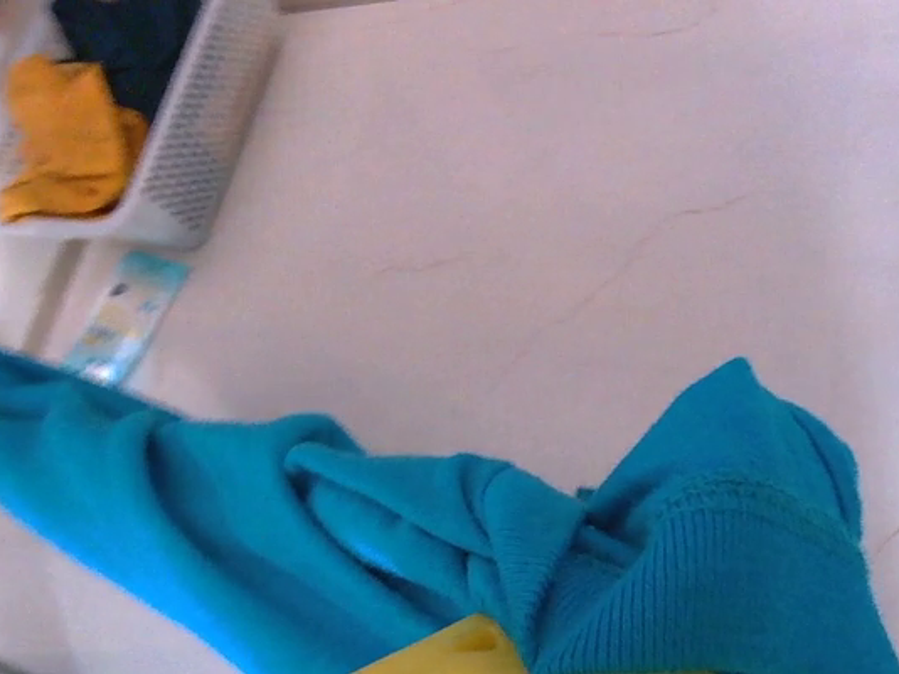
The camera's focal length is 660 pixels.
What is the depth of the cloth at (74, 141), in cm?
58.1
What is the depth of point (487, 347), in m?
0.51
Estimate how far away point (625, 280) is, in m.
0.48
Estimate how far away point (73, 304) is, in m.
0.70
